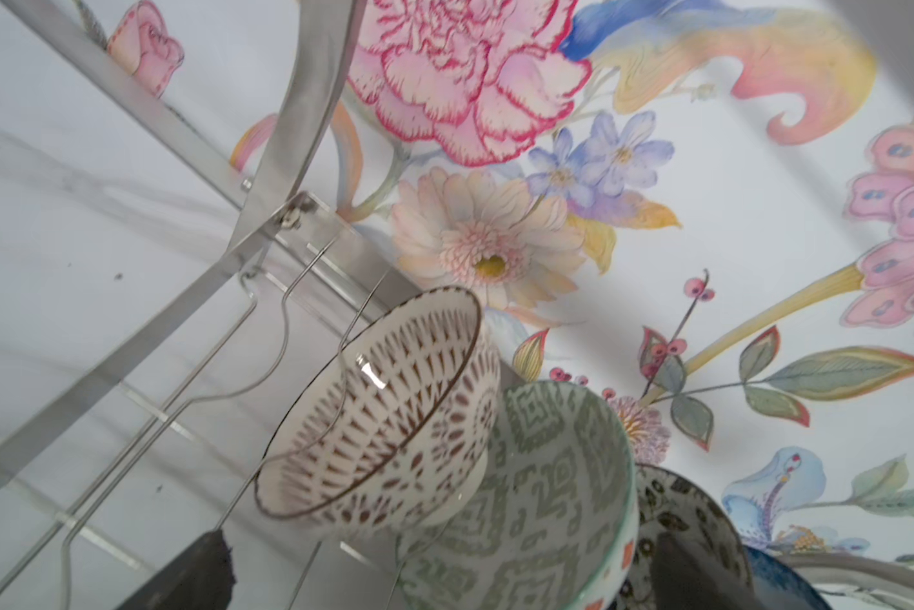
Looking at the image, how far left or right of the fingertips is the bowls seen at (x=384, y=412)? Give it in centimeters. Number only. Positive means right. -2.6
How far does the hand need to go straight ahead to be even with the bowls seen at (x=384, y=412)? Give it in centimeters. Number only. 11.7
